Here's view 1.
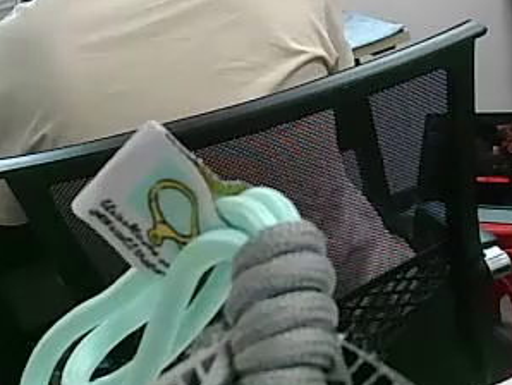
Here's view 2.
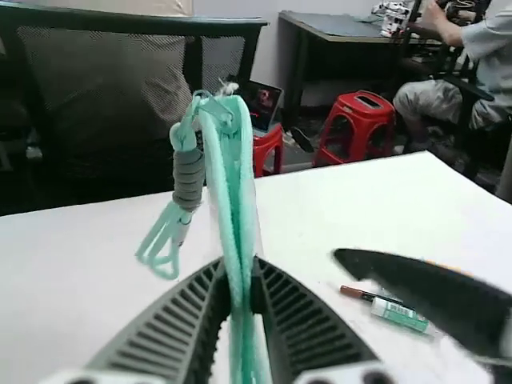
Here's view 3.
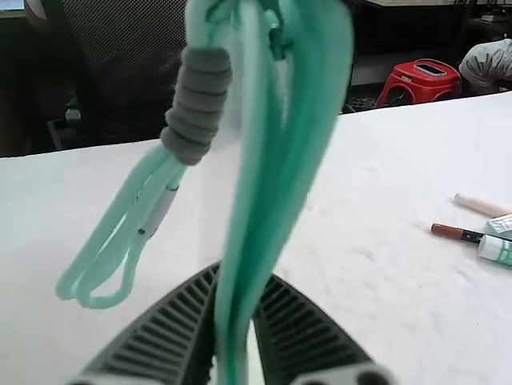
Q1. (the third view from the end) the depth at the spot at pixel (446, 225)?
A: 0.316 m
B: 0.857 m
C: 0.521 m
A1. B

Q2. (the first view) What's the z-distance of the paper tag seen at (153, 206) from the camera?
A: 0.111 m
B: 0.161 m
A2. B

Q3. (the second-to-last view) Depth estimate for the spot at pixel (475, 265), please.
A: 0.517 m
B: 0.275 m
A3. A

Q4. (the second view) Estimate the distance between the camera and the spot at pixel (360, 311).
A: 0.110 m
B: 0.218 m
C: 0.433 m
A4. C

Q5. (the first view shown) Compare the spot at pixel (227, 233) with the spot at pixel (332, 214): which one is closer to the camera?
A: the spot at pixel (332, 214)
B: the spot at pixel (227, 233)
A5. B

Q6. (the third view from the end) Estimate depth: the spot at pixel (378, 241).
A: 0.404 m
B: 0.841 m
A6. B

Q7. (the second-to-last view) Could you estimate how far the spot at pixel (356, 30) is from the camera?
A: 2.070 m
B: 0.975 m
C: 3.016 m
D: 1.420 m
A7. A

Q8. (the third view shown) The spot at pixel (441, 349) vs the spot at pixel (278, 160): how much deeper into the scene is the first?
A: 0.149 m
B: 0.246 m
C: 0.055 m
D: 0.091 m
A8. A

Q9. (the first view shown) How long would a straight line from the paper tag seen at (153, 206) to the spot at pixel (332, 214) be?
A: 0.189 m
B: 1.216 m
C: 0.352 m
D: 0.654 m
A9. D

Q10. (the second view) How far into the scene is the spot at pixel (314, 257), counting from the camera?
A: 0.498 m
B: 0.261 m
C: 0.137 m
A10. A

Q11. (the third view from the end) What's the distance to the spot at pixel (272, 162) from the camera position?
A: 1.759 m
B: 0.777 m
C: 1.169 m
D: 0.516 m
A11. B

